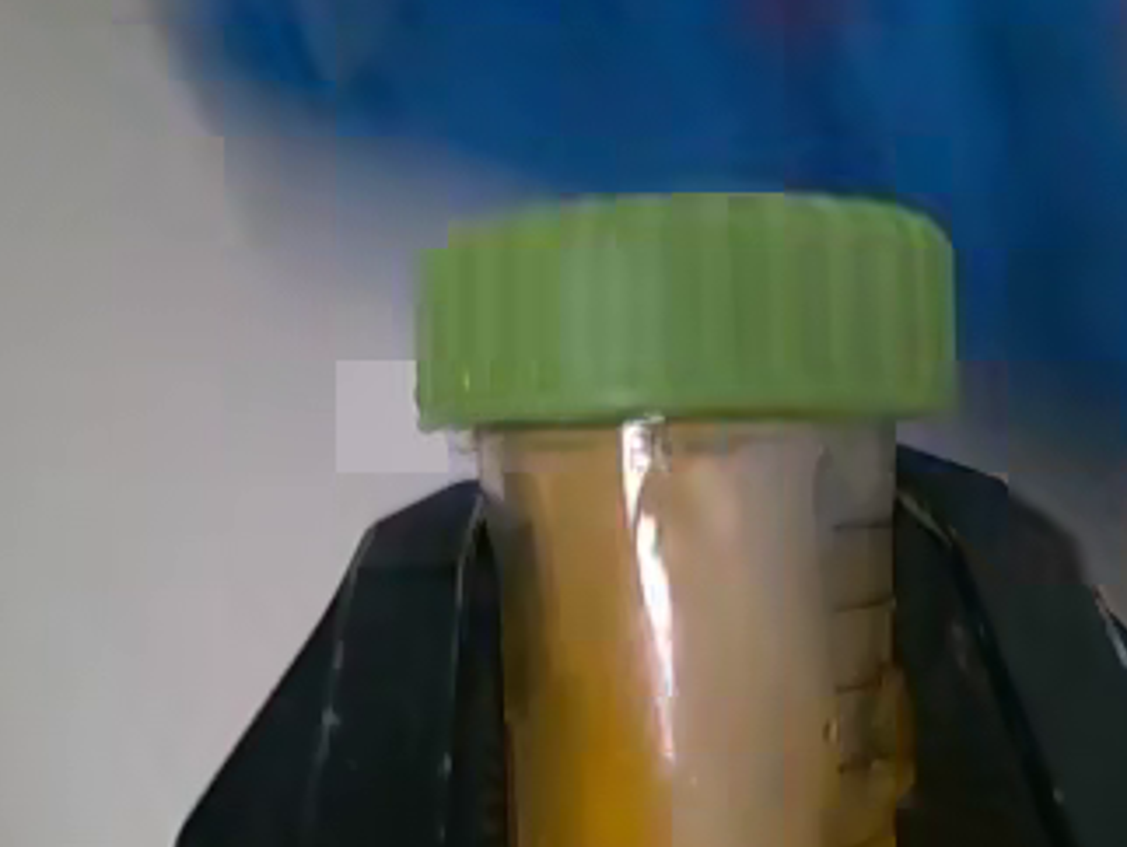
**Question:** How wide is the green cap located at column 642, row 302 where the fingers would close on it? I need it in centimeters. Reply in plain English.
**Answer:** I'd say 1.2 cm.

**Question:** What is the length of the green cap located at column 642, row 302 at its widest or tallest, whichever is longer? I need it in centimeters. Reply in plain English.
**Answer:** Somewhere around 3.3 cm.

